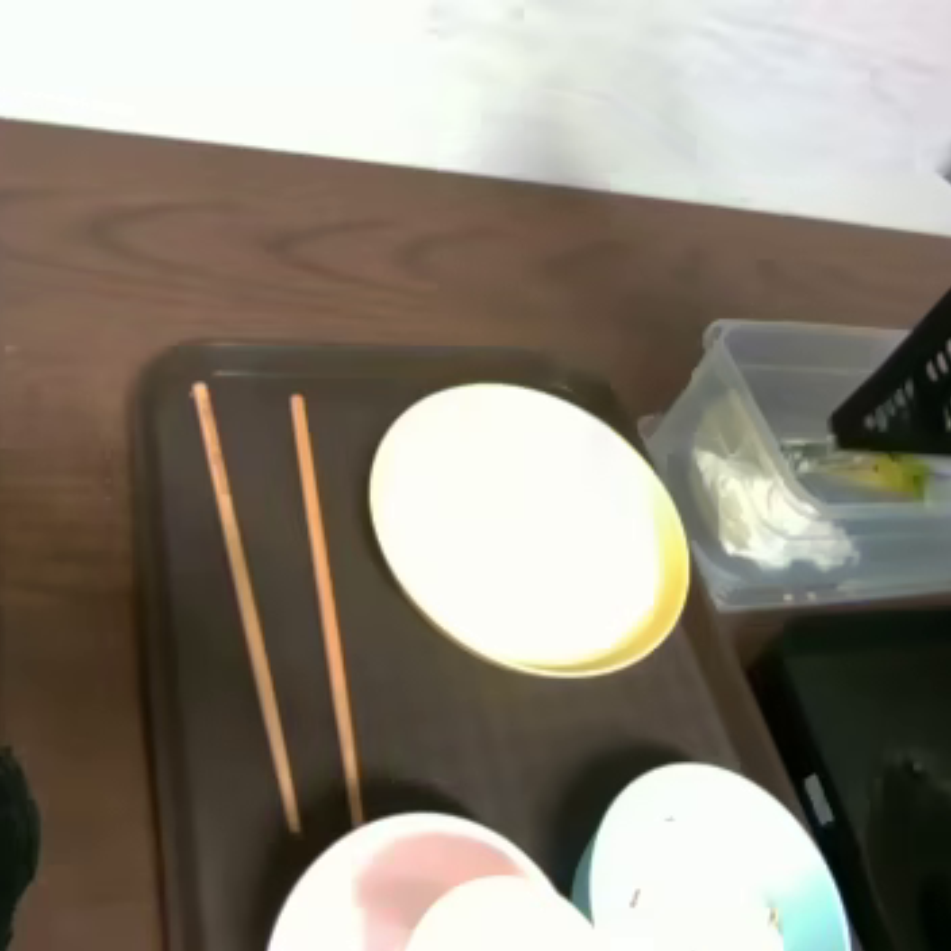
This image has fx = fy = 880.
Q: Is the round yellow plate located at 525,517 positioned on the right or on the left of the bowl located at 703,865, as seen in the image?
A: left
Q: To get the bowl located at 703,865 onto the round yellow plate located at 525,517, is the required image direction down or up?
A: up
